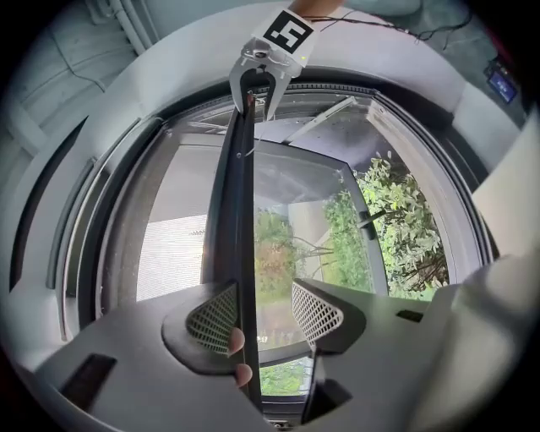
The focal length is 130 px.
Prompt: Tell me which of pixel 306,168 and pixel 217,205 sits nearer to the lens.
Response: pixel 217,205

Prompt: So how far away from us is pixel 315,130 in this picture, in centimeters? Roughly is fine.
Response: 50

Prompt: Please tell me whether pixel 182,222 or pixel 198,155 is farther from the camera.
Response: pixel 198,155

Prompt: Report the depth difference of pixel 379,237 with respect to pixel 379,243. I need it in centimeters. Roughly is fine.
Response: 11

